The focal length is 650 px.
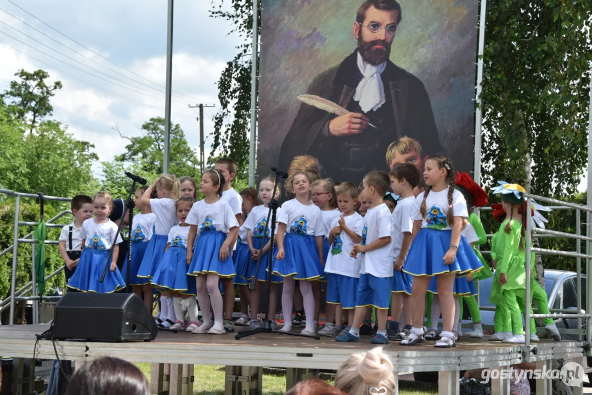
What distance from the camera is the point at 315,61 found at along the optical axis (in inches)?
352

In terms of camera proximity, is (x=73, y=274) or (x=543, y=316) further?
(x=73, y=274)

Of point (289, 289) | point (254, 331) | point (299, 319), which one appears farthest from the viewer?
point (299, 319)

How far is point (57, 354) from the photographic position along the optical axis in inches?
182

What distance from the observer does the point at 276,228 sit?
6.34 meters

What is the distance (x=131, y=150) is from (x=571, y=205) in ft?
162

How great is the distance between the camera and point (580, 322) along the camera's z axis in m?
6.94

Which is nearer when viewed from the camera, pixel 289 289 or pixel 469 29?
pixel 289 289

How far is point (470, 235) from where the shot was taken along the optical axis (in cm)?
608

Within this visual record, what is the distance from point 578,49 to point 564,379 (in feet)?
13.0

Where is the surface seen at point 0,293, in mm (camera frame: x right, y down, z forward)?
(-7463, 2434, 16500)

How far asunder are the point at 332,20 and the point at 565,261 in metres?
6.56

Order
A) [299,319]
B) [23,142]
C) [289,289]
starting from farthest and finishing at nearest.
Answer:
[23,142]
[299,319]
[289,289]

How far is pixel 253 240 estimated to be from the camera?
675 cm

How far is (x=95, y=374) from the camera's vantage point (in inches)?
72.4

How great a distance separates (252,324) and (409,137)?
3.33m

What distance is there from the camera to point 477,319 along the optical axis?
6.50 metres

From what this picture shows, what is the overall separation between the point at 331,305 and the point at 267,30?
14.7 feet

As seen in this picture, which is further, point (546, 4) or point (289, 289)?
point (546, 4)

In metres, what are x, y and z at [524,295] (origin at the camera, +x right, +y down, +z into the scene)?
(2.16, 0.93, 6.18)

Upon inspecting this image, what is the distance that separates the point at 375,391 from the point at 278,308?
6360 millimetres

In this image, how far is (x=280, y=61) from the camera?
29.9ft

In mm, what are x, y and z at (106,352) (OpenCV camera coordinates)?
(-1322, 1083, 4559)
